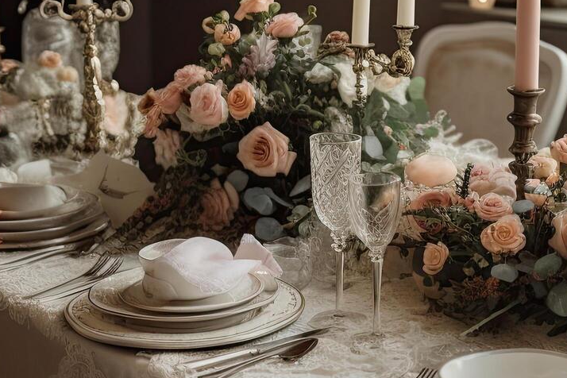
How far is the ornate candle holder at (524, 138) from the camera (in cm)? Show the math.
Edges: (526, 89), (520, 199)
Physical size: about 13.9 cm
Apparent size = sqrt((526 - 520)^2 + (199 - 89)^2) = 110 px
Focal length: about 1060 px
Depth = focal length * physical size / apparent size = 1060 * 13.9 / 110 = 133.9 cm
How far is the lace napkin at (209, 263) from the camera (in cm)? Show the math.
Edges: (144, 284), (280, 269)
Physical size: about 16.4 cm
Apparent size = sqrt((280 - 144)^2 + (284 - 269)^2) = 137 px
Depth = focal length * physical size / apparent size = 1060 * 16.4 / 137 = 126.9 cm
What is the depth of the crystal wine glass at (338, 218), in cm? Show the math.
Edges: (335, 132), (338, 324)
Physical size: about 22.7 cm
Apparent size = sqrt((338 - 335)^2 + (324 - 132)^2) = 192 px
Depth = focal length * physical size / apparent size = 1060 * 22.7 / 192 = 125.3 cm
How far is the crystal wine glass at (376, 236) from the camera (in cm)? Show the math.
Edges: (376, 172), (376, 346)
Physical size: about 19.2 cm
Apparent size = 346 - 172 = 174 px
Depth = focal length * physical size / apparent size = 1060 * 19.2 / 174 = 117.0 cm
